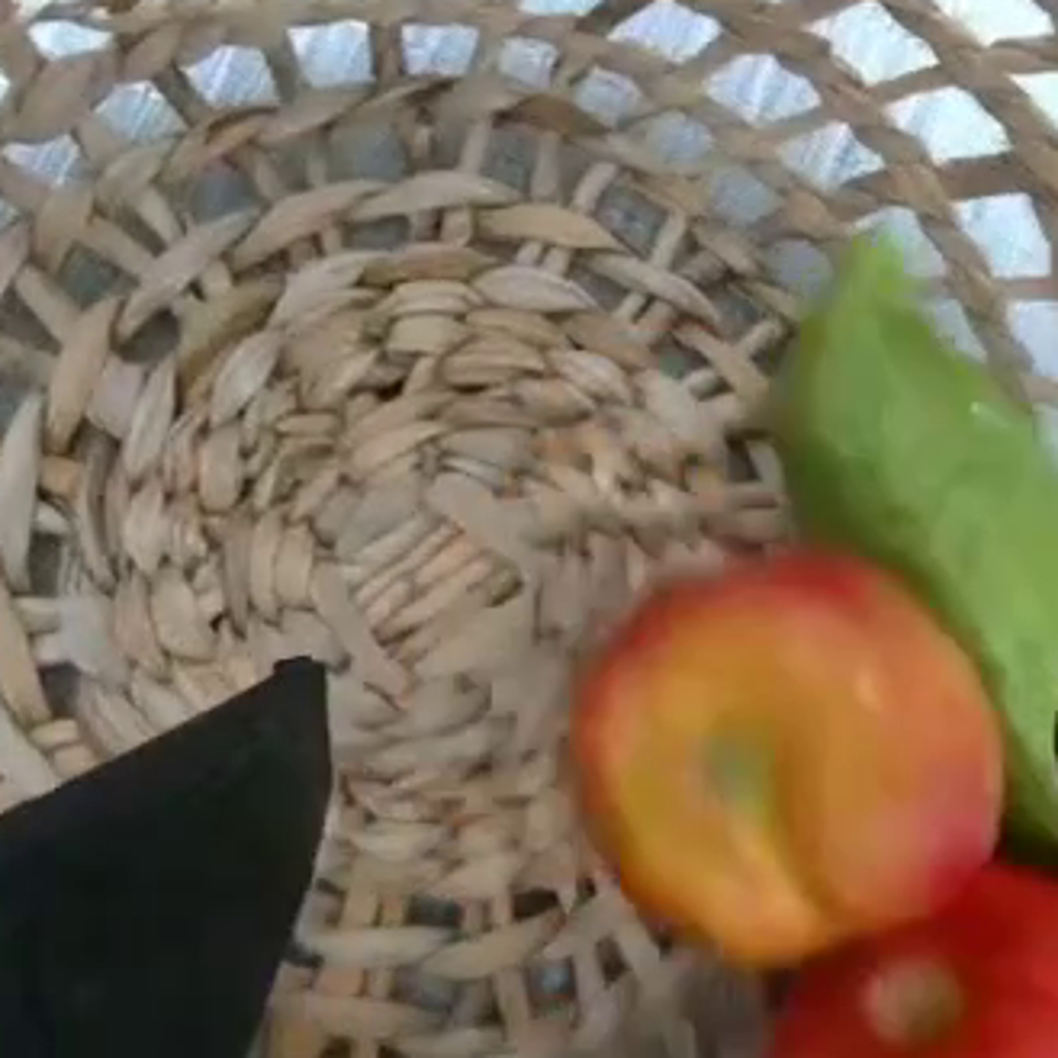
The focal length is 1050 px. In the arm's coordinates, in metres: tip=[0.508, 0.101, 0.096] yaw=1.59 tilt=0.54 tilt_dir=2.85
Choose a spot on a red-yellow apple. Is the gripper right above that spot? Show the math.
Red-yellow apple: pixel (783, 757)
Spot straight below the gripper: (617, 694)
Offset right in the picture ≈ 0.024 m
Offset up in the picture ≈ -0.009 m
Picture right, in the arm's axes = (cos(yaw), sin(yaw)) = (cos(1.59), sin(1.59)) = (-0.019, 1.000)
Picture up, in the arm's axes = (-sin(yaw), cos(yaw)) = (-1.000, -0.019)
Move = offset right × picture right + offset up × picture up = 0.024 × (-0.019, 1.000) + (-0.009) × (-1.000, -0.019) = (0.009, 0.024) m
Goal = tip + move = (0.508, 0.101) + (0.009, 0.024) = (0.517, 0.125) m
Distance to move = √(0.009² + 0.024²) = 0.026 m
Lined up (within 0.02 m)? 0.026 ≥ 0.02, so no
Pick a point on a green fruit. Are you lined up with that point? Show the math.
Green fruit: pixel (943, 490)
Spot straight below the gripper: (617, 694)
Offset right in the picture ≈ 0.059 m
Offset up in the picture ≈ 0.035 m
Picture right, in the arm's axes = (cos(yaw), sin(yaw)) = (cos(1.59), sin(1.59)) = (-0.019, 1.000)
Picture up, in the arm's axes = (-sin(yaw), cos(yaw)) = (-1.000, -0.019)
Move = offset right × picture right + offset up × picture up = 0.059 × (-0.019, 1.000) + 0.035 × (-1.000, -0.019) = (-0.036, 0.058) m
Goal = tip + move = (0.508, 0.101) + (-0.036, 0.058) = (0.472, 0.159) m
Distance to move = √((-0.036)² + 0.058²) = 0.068 m
Lined up (within 0.02 m)? 0.068 ≥ 0.02, so no
